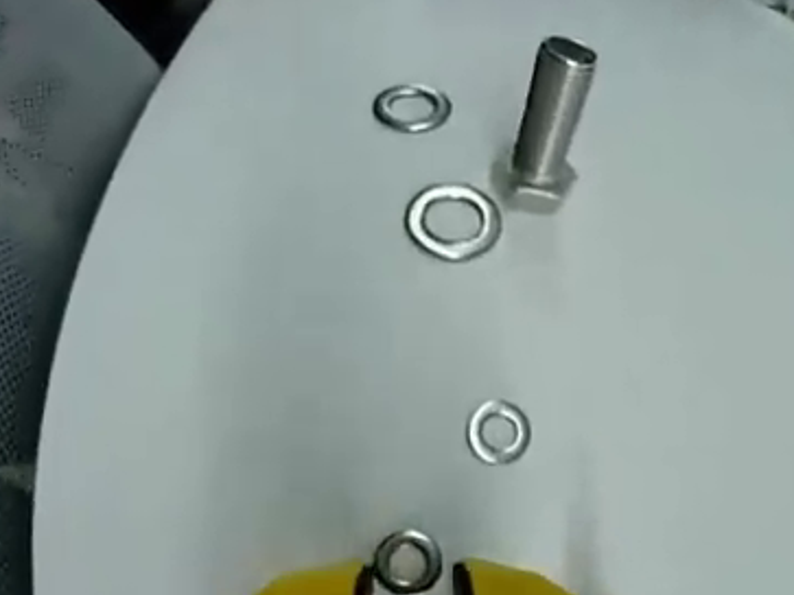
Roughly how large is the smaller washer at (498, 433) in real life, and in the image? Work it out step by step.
Real size ≈ 2.0 cm
Edges: (466, 433), (530, 433)
Size in pixels = 530 - 466 = 64 px
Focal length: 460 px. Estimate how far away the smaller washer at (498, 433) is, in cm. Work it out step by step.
Depth = focal length · real size / size in pixels = 460 · 2.0 / 64 = 14.4 cm
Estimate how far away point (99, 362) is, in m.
0.153
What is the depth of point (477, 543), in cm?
12.7
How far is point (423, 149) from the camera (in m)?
0.185
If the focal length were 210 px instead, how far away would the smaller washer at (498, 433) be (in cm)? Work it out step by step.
Depth = focal length · real size / size in pixels = 210 · 2.0 / 64 = 6.6 cm
